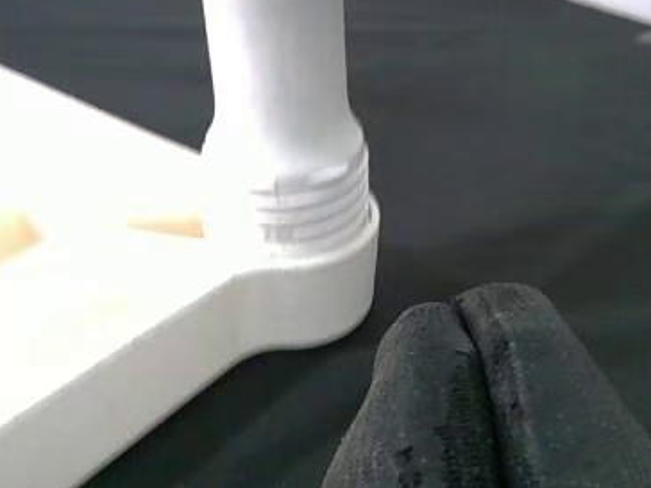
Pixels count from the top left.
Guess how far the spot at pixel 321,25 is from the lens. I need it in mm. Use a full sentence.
The spot at pixel 321,25 appears at a camera distance of 191mm.
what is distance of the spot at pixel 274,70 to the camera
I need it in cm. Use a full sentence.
Looking through the camera, the spot at pixel 274,70 is about 19.4cm away.
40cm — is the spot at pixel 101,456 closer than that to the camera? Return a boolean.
true
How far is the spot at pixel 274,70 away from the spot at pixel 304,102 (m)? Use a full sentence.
A string stretched from the spot at pixel 274,70 to the spot at pixel 304,102 would measure 0.012m.
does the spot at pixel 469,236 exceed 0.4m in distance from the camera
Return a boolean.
false
